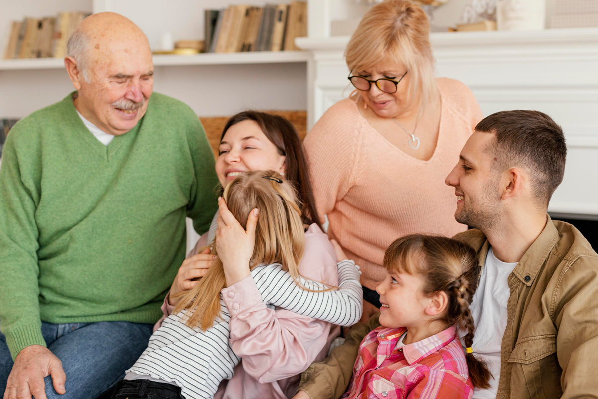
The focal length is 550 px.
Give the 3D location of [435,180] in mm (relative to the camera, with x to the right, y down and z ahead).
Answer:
(448, -63, 1804)

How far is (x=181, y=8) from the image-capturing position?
3.48 meters

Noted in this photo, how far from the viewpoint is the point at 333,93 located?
2.75m

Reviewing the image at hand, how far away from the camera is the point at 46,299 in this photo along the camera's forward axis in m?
1.86

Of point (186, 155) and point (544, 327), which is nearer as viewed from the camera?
point (544, 327)

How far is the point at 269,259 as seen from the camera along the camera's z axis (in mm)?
1485

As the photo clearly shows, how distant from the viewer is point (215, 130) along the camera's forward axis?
325 cm

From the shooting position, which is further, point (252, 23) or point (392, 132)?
point (252, 23)

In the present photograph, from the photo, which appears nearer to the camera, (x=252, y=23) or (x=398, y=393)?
(x=398, y=393)

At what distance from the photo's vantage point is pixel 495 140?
4.40ft

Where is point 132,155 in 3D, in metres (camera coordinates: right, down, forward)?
(-0.58, -0.15, 1.91)

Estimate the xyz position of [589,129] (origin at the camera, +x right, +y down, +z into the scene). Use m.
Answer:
(1.26, -0.30, 2.37)

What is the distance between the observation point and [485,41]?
2.42 metres

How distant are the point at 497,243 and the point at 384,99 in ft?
2.06

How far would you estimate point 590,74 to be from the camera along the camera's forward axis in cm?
232

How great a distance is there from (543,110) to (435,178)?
3.13ft

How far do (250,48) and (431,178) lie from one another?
5.55ft

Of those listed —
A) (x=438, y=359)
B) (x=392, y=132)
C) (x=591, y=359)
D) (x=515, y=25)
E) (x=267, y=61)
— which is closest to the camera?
(x=591, y=359)

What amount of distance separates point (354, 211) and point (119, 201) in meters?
0.81

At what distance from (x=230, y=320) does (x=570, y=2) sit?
79.4 inches

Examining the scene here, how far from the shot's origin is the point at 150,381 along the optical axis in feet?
4.60

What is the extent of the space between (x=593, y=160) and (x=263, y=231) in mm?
1695

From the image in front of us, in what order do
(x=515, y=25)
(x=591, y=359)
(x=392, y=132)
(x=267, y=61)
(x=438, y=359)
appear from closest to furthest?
1. (x=591, y=359)
2. (x=438, y=359)
3. (x=392, y=132)
4. (x=515, y=25)
5. (x=267, y=61)
